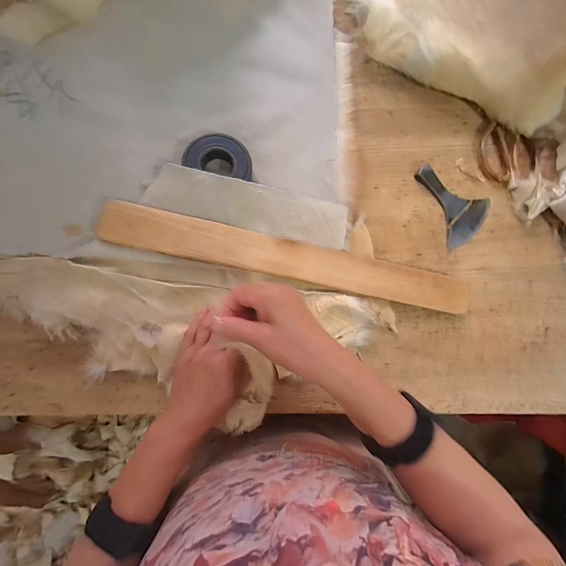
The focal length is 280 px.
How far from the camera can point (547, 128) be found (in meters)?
0.426

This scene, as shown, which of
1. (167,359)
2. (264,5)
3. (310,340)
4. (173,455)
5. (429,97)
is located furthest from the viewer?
(429,97)

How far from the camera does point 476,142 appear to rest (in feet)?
1.422

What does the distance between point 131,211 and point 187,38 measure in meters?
0.251

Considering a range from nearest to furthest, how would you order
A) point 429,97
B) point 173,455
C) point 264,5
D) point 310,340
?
point 310,340, point 173,455, point 264,5, point 429,97

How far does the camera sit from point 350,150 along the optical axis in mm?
390

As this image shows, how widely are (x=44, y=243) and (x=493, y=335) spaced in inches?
24.49

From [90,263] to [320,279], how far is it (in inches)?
11.28

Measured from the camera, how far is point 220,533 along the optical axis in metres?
0.205

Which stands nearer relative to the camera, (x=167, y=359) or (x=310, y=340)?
(x=310, y=340)

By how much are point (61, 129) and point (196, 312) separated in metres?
0.289

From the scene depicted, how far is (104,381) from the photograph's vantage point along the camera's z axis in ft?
1.082

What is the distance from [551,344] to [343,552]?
44.6 centimetres

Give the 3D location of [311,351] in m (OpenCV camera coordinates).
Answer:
(0.024, 0.056, 0.226)

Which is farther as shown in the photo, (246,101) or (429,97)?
(429,97)

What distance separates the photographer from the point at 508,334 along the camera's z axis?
41.0 cm

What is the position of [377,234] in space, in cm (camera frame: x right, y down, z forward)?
(13.7, -7.1, 40.1)

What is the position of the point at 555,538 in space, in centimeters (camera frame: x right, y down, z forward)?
(129.8, 121.5, 131.5)

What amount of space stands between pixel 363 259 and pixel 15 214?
0.449 meters

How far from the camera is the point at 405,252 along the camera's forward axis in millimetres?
407

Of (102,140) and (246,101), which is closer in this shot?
(102,140)

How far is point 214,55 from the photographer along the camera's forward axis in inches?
15.17

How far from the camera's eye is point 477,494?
22.5cm
